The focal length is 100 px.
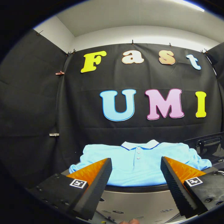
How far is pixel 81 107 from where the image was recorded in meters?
0.957

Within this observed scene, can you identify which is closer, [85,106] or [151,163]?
[151,163]

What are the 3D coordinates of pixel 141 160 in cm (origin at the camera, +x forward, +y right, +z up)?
(26.6, 8.1, -16.7)

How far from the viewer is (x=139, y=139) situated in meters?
0.830

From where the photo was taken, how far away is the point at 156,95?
83.8cm

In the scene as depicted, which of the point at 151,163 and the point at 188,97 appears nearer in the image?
the point at 151,163

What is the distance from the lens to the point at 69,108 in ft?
3.247

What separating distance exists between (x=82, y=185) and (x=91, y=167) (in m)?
0.053

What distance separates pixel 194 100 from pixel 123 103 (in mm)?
705

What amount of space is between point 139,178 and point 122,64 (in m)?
1.038

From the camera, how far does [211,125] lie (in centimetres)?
65.7

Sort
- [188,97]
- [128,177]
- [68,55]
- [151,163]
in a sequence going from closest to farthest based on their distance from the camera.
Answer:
[128,177], [151,163], [188,97], [68,55]

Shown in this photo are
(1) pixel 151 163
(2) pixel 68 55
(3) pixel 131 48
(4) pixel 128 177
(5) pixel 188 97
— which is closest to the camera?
(4) pixel 128 177

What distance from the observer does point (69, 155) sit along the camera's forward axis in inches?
36.87

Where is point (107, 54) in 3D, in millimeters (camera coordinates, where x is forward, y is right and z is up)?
(965, -91, 724)

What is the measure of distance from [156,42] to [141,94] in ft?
2.836

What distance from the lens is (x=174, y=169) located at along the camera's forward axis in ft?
0.271

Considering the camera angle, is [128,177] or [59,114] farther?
[59,114]

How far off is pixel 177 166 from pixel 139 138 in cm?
78.0

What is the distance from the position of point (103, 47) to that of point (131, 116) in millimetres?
982

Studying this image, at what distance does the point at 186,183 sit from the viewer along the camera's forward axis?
0.046 meters

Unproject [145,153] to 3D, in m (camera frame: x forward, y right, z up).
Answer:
(0.305, 0.107, -0.164)

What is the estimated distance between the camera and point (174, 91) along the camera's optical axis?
80.1 centimetres
